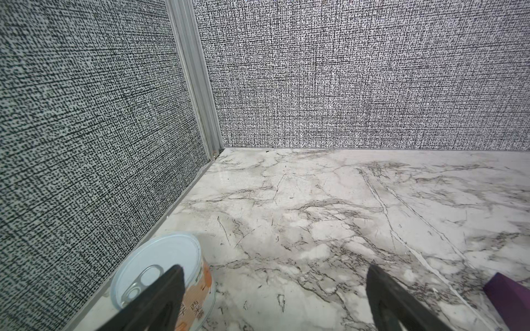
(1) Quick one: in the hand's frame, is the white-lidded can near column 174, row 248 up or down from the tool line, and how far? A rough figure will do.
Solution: Down: 6 centimetres
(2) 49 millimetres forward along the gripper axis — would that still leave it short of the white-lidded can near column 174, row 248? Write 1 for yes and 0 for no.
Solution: 1
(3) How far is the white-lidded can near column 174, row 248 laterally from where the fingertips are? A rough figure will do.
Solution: Left: 10 centimetres
